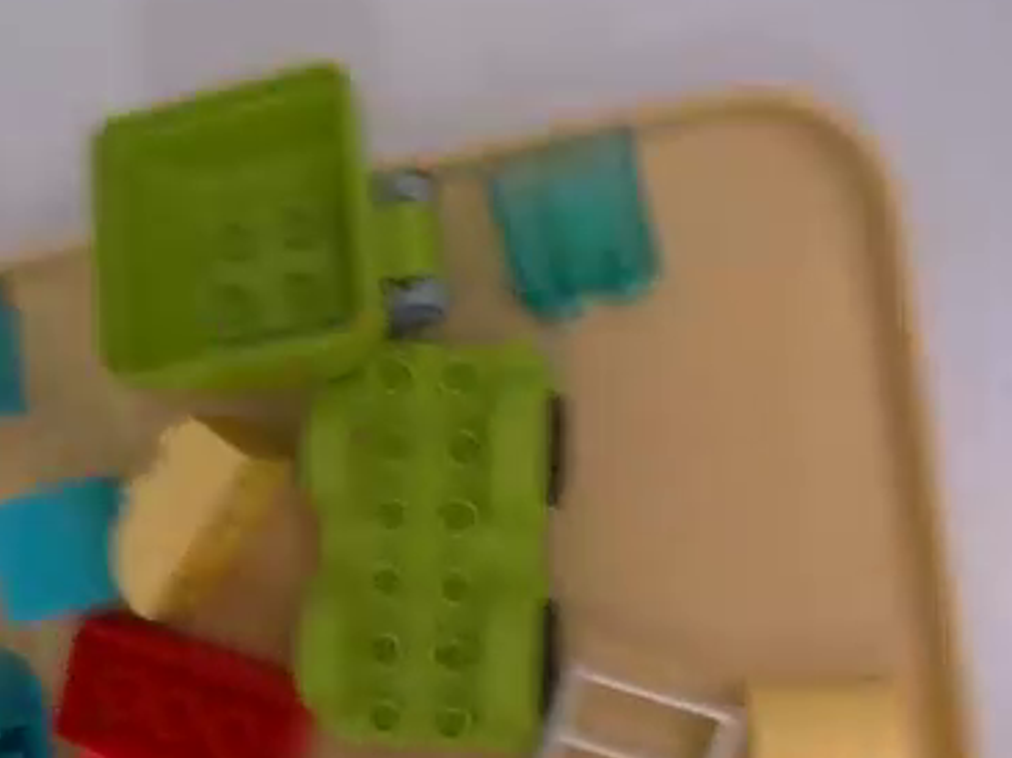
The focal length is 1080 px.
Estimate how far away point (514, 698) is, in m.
0.24
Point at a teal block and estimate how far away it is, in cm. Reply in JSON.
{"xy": [577, 221], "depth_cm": 24.6}
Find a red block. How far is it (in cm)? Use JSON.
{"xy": [177, 715], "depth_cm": 27.2}
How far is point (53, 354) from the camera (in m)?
0.30
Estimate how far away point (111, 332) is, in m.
0.24
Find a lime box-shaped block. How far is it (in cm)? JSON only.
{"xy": [233, 227], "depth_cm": 25.8}
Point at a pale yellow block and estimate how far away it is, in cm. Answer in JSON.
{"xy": [194, 519], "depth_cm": 25.9}
